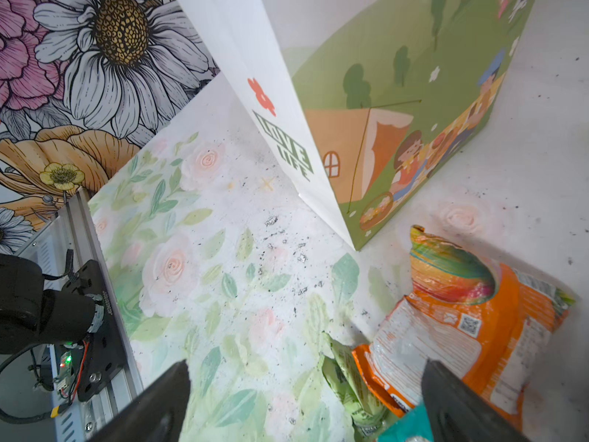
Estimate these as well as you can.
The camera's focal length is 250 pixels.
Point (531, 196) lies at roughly 23.0 cm from the camera.
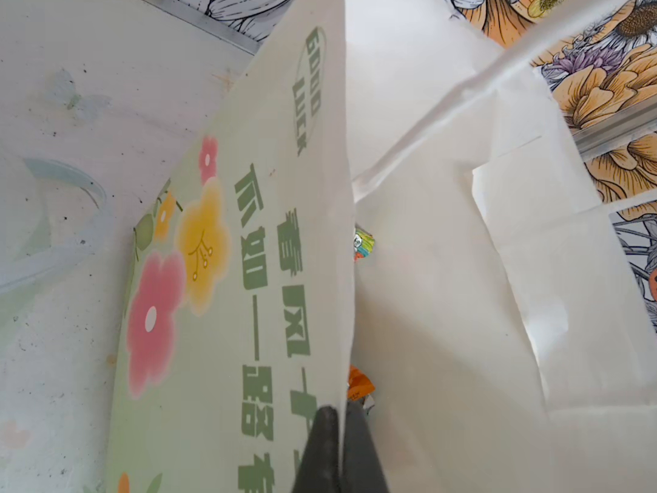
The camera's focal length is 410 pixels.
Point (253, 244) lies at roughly 13.8 cm from the camera.
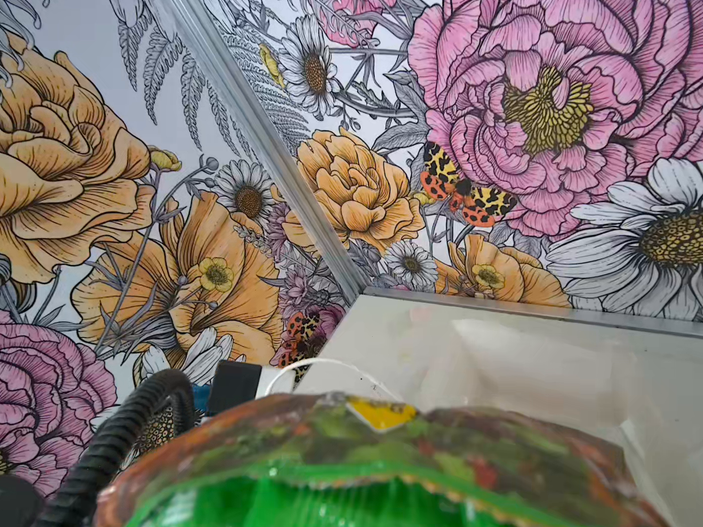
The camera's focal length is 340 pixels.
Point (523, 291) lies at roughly 57.1 cm from the camera.
